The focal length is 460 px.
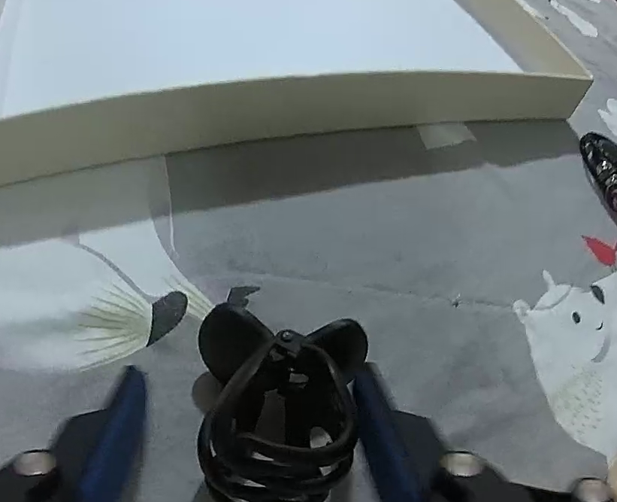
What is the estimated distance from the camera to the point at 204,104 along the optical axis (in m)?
0.159

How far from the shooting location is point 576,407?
0.495 ft

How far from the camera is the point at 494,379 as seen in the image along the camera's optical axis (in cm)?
15.1

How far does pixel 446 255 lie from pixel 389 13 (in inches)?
7.23

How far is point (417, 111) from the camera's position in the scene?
0.666ft

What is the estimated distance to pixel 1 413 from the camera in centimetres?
11.3

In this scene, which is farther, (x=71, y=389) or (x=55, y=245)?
(x=55, y=245)

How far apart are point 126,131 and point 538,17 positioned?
357 mm

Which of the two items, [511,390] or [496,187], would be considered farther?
[496,187]

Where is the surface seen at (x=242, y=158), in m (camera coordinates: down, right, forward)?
(-0.037, -0.026, 0.182)

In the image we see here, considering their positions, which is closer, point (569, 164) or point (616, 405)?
point (616, 405)

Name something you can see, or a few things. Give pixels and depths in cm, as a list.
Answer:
- shallow cream box (247, 117): 17.2 cm

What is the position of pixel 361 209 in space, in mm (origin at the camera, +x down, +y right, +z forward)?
(-16, 21, 179)

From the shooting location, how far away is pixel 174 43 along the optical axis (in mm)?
219

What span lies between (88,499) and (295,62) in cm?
21.4

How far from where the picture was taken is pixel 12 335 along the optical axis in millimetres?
127

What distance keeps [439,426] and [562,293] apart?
0.282 ft

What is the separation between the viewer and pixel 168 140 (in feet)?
0.553
